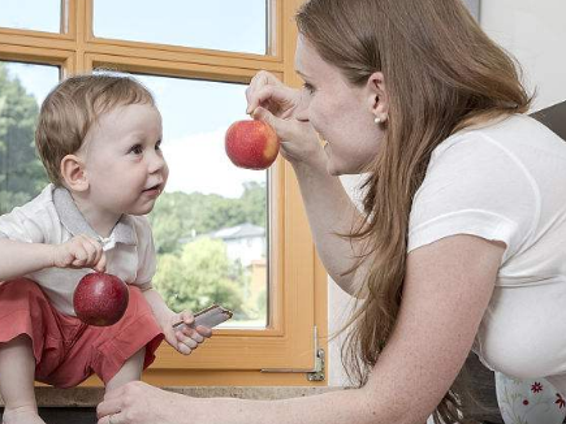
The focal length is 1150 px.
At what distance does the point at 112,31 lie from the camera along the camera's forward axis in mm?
2287

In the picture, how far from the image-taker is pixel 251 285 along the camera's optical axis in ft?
7.59

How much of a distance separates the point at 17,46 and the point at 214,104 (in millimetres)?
407

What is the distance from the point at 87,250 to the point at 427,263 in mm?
539

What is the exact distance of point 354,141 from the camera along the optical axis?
138 centimetres

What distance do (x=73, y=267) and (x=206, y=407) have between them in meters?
0.35

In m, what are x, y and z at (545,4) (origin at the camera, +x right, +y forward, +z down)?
(0.50, 2.14, -0.39)

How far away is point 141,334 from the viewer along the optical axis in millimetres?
1745

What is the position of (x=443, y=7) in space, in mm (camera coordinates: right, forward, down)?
(184, 1313, -236)

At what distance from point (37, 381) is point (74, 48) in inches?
26.5

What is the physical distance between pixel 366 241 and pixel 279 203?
2.74 ft

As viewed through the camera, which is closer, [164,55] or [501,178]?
[501,178]

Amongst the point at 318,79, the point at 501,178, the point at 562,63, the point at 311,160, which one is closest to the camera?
the point at 501,178

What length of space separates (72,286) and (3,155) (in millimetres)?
530

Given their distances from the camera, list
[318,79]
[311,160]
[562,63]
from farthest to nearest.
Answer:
1. [562,63]
2. [311,160]
3. [318,79]

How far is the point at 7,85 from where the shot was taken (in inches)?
85.4

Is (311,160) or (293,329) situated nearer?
(311,160)

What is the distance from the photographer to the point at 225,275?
2296 mm

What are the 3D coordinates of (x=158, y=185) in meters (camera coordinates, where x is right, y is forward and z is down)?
(-0.19, 1.75, -0.04)

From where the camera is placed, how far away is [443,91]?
1283 millimetres

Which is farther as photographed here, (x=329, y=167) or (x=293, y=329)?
(x=293, y=329)

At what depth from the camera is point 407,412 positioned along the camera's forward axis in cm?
120

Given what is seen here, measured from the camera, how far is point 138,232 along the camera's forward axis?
6.12 feet
